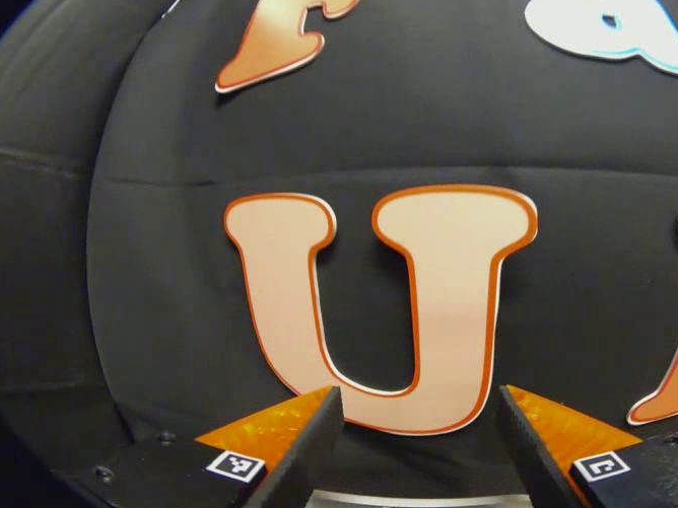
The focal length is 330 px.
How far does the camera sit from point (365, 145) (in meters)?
0.327

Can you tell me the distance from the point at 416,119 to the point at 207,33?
482mm

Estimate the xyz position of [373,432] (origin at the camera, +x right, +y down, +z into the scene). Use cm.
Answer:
(2.7, 25.2, 34.8)

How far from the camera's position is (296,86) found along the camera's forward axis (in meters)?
0.365

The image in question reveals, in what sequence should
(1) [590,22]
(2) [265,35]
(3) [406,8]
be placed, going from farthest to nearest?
(2) [265,35], (3) [406,8], (1) [590,22]

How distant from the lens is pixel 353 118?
0.334m

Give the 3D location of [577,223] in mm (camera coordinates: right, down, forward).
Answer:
(207, -29, 228)

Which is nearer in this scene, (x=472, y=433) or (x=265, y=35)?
(x=472, y=433)

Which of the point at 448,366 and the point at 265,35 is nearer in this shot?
the point at 448,366

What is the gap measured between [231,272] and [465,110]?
0.348m

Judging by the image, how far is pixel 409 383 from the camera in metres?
0.316

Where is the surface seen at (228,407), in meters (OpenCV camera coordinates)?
(-0.180, 0.258, 0.423)

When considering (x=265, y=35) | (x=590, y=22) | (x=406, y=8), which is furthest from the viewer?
(x=265, y=35)

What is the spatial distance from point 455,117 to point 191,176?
361 mm

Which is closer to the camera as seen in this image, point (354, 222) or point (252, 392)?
point (354, 222)

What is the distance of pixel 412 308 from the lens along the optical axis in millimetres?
292

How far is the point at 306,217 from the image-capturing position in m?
0.350

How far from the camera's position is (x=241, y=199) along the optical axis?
1.265ft

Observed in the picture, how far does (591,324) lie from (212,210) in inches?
18.20

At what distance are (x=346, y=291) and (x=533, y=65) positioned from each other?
347 millimetres

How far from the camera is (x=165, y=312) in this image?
0.435m

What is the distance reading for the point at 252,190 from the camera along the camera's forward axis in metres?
0.384

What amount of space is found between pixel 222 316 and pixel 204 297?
0.040 meters
